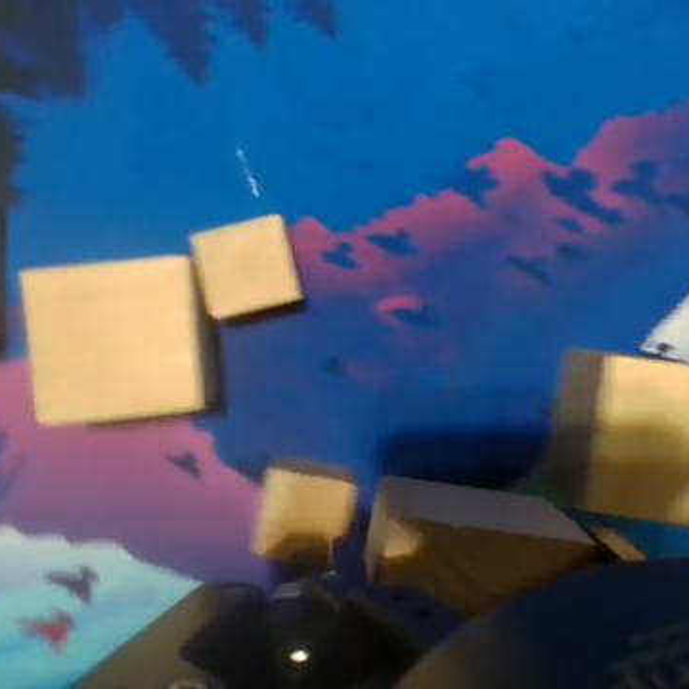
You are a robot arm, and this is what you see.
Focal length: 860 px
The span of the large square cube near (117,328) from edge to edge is 54 millimetres.
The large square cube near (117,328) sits 264 millimetres from the camera.
